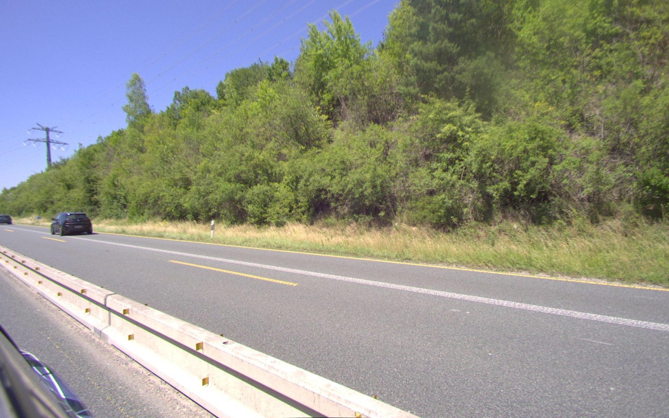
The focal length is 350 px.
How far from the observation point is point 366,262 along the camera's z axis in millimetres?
9565

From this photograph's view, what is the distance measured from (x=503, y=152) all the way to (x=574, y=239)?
350 cm

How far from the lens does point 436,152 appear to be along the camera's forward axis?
1559cm

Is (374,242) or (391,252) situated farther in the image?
(374,242)

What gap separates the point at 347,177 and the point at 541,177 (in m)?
7.21

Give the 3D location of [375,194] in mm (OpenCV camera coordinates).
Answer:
(1869, -510, 14160)

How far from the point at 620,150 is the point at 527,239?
492 centimetres

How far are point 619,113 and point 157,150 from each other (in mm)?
37172

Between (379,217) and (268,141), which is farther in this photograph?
(268,141)

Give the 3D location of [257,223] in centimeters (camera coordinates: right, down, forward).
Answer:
(-408, 87, 1972)

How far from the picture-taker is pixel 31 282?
6970mm

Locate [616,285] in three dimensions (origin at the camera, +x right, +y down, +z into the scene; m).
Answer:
(5.31, 1.39, 6.41)

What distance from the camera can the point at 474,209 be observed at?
12665 mm

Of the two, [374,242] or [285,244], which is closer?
[374,242]

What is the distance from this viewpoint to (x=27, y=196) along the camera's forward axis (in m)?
72.2

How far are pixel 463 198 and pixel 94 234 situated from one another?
2265 cm

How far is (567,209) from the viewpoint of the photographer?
35.1ft

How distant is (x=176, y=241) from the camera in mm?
18178

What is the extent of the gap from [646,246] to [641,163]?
2.65m

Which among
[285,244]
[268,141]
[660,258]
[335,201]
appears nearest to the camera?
[660,258]

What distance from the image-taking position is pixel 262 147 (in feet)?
77.5

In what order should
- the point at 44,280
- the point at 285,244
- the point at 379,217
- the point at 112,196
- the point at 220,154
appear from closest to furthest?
1. the point at 44,280
2. the point at 285,244
3. the point at 379,217
4. the point at 220,154
5. the point at 112,196

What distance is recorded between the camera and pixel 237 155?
21.3 m
